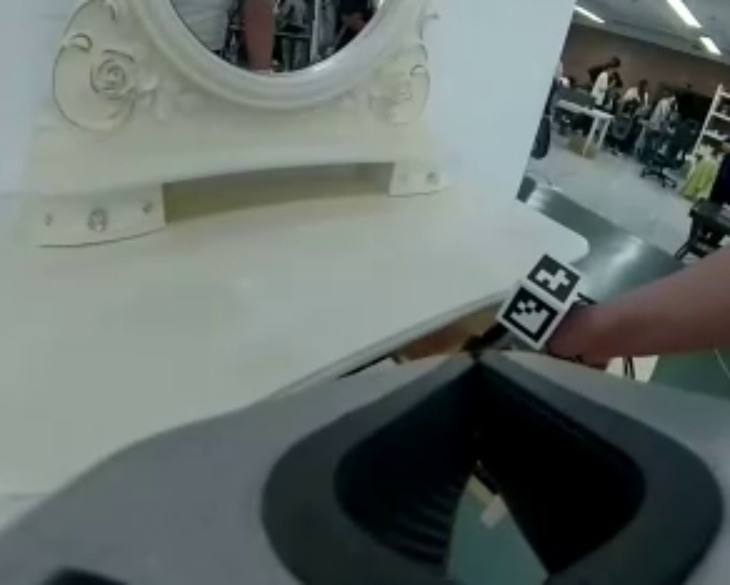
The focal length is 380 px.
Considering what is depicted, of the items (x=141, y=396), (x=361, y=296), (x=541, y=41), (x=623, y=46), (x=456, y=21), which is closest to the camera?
(x=141, y=396)

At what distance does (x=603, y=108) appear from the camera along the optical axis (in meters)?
3.879

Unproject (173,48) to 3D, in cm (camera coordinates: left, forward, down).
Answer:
(30.5, 47.6, -33.4)

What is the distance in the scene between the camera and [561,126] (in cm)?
428.6

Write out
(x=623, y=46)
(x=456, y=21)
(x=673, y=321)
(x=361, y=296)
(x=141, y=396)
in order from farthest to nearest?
(x=623, y=46)
(x=456, y=21)
(x=361, y=296)
(x=141, y=396)
(x=673, y=321)

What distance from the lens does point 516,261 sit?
648 millimetres

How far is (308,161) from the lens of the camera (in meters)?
0.606

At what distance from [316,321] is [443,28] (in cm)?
66.0

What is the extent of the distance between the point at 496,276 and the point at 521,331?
0.206m

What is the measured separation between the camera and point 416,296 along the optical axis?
1.783 feet

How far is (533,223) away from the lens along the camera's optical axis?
776 mm

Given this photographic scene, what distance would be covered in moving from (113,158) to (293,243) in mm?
286

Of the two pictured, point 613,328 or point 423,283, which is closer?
point 613,328

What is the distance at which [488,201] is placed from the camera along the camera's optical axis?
82.1cm

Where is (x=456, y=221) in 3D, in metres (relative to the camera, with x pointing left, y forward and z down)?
(-0.179, 0.728, -0.138)

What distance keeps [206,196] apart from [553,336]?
58.1 cm

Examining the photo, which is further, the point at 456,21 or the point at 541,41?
the point at 541,41

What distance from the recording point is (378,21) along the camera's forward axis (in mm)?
589

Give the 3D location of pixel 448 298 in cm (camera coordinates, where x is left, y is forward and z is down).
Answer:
(-11.9, 54.7, 1.2)

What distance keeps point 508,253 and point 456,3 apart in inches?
22.08

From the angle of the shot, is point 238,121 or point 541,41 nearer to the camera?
point 238,121

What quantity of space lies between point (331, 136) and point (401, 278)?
346 mm

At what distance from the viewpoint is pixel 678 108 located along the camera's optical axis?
135.71 inches
